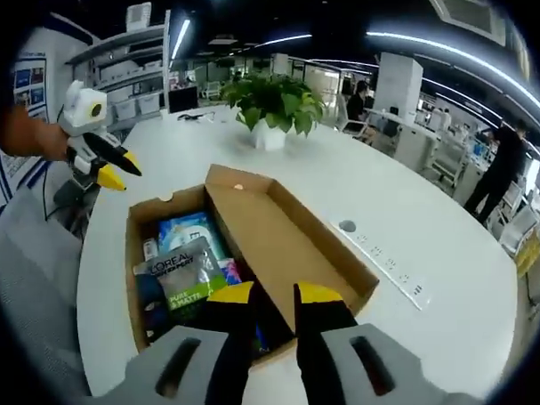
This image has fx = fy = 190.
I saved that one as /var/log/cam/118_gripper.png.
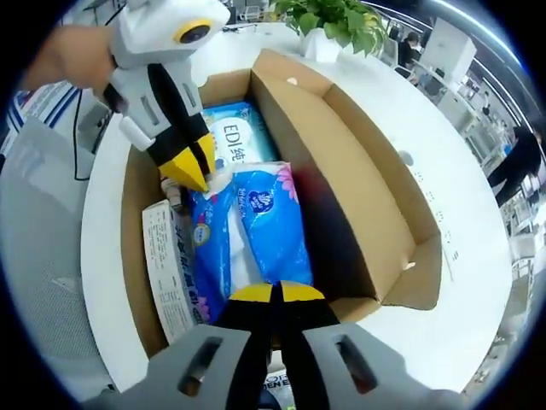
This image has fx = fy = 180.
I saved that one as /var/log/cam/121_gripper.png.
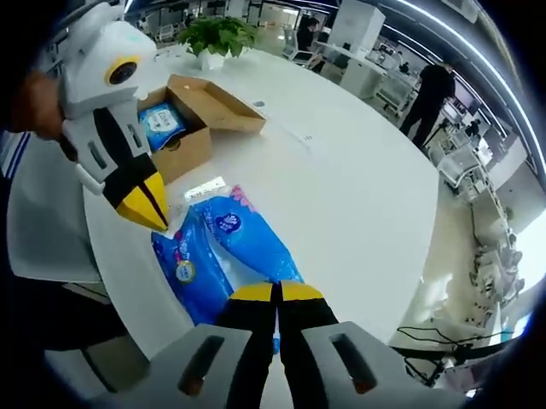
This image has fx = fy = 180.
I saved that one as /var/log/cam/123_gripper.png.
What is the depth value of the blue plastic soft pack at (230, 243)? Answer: 12.3 cm
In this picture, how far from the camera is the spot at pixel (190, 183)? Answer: 34.0 cm
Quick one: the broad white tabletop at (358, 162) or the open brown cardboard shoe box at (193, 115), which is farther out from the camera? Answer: the broad white tabletop
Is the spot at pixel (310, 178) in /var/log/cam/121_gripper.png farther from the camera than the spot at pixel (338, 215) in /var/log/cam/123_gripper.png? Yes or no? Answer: no
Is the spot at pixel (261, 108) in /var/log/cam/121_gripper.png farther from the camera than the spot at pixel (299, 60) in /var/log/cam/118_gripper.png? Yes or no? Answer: no
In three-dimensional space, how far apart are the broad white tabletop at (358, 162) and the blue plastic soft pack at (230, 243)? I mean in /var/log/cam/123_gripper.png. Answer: 46.6 cm
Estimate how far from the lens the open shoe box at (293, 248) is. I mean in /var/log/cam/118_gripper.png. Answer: 28.1 cm
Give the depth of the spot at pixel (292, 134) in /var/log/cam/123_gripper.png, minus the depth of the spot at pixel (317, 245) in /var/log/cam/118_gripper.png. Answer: 16.0 cm
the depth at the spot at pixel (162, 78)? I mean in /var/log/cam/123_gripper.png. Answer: 59.5 cm
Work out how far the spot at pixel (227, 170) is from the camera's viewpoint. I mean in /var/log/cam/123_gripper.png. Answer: 37.2 cm
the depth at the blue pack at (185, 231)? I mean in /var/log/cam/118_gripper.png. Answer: 30.2 cm
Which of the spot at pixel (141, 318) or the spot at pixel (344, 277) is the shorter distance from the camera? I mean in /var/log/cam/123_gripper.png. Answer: the spot at pixel (141, 318)
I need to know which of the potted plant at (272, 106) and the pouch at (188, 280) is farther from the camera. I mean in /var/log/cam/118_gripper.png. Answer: the potted plant
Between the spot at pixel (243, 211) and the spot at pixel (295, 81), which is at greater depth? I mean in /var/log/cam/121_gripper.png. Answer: the spot at pixel (295, 81)
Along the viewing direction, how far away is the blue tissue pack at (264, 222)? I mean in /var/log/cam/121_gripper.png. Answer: 12.0 cm
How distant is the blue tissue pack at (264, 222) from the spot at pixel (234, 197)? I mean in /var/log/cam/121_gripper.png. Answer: 3.4 cm
